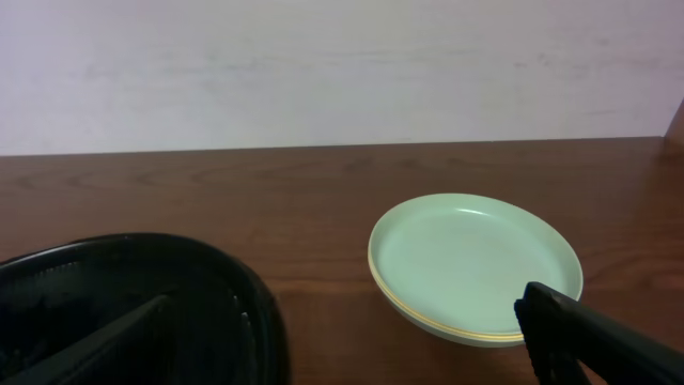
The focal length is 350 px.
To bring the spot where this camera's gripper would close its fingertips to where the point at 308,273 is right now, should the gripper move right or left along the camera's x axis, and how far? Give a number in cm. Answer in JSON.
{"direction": "left", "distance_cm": 3.0}

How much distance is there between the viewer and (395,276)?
331 millimetres

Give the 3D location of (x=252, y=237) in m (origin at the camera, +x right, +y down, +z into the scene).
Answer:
(-0.098, 0.053, 0.394)

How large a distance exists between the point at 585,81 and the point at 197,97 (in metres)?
0.641

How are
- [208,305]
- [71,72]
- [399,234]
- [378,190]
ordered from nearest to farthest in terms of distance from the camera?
[208,305], [399,234], [378,190], [71,72]

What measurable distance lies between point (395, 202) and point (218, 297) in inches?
9.49

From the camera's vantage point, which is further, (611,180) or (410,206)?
(611,180)

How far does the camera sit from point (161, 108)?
584mm

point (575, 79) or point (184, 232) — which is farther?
point (575, 79)

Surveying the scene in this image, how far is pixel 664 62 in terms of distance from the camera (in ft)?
1.800

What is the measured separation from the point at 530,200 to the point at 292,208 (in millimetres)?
306

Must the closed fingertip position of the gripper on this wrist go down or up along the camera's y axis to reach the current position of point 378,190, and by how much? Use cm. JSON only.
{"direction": "up", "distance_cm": 3.5}

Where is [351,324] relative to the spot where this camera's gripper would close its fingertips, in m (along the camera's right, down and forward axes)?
(0.010, 0.076, 0.194)

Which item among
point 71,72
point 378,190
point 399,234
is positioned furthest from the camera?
point 71,72

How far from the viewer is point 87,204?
46.4 cm

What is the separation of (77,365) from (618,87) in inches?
29.40

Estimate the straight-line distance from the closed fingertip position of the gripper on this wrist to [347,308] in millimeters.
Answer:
220

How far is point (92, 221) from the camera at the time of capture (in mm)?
428

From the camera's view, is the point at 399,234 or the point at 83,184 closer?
the point at 399,234

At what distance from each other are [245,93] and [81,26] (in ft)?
0.840

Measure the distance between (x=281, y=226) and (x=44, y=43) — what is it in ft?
1.599

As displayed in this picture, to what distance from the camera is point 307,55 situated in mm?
542

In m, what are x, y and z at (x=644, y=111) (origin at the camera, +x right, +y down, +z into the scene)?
(0.525, -0.136, 0.588)

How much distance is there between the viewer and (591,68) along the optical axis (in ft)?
1.817

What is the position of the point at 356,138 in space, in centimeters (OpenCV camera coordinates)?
(3.1, -9.2, 61.0)

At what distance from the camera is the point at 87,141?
2.008 feet

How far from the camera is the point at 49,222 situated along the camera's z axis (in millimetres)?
431
